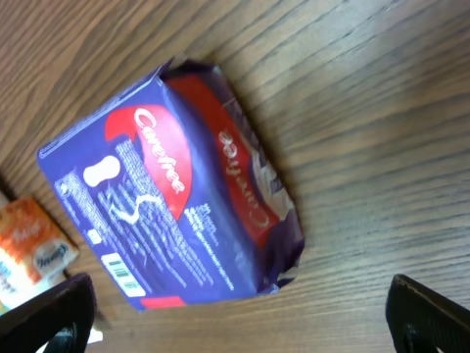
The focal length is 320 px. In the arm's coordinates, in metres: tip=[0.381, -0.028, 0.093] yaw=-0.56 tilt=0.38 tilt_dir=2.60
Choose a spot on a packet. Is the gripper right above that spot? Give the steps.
Packet: at (158, 170)
Spot straight below the gripper: (306, 167)
Error right in the image ≈ -0.051 m
Error up in the image ≈ 0.017 m
Image right, in the arm's axes = (cos(yaw), sin(yaw)) = (cos(-0.56), sin(-0.56)) = (0.847, -0.531)
Image up, in the arm's axes = (-sin(yaw), cos(yaw)) = (0.531, 0.847)
Move = error right * image right + error up * image up = -0.051 * (0.847, -0.531) + 0.017 * (0.531, 0.847) = (-0.034, 0.041) m
Goal = tip + move = (0.381, -0.028) + (-0.034, 0.041) = (0.347, 0.013) m
Length of the move = sqrt((-0.034)^2 + 0.041^2) = 0.053 m
Lined up (within 0.02 m)? 0.053 >= 0.02, so no
